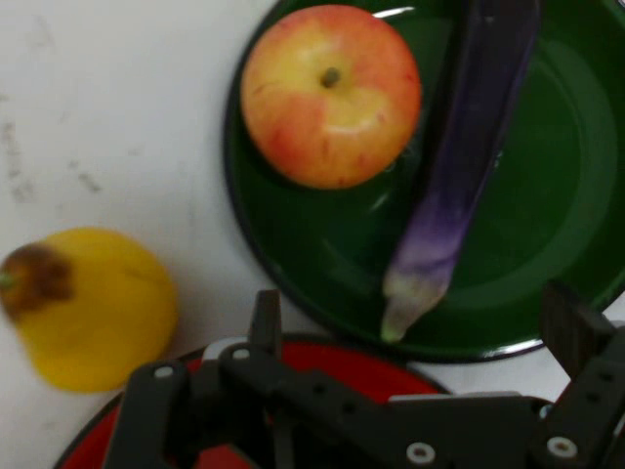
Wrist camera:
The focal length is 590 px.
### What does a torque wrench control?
How tightly a fastener is turned.

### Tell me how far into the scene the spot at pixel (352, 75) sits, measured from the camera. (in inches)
around 10.1 inches

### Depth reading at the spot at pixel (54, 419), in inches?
around 12.0 inches

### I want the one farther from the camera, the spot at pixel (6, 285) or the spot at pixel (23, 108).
the spot at pixel (23, 108)

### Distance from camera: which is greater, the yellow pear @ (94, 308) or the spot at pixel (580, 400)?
the yellow pear @ (94, 308)

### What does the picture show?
A black gripper reaches over a white surface with a green plate holding an apple and an eggplant, a red plate, and a yellow fruit-like object.

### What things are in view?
An apple, a purple eggplant, a yellow fruit-like object with a brown end, a green plate, a red plate and a black gripper.

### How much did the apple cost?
Can't tell from the photo.

